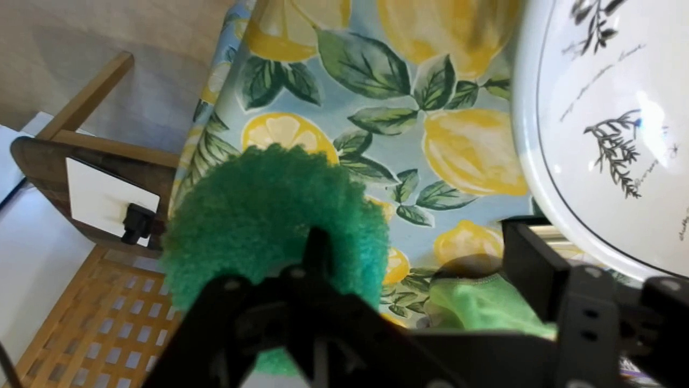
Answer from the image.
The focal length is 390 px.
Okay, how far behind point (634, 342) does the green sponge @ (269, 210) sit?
About 4.3 cm
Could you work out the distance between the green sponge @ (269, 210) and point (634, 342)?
About 12.7 cm
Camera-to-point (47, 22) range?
About 120.3 cm
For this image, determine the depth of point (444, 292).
About 37.0 cm
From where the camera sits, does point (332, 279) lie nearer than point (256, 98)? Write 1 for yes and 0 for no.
1
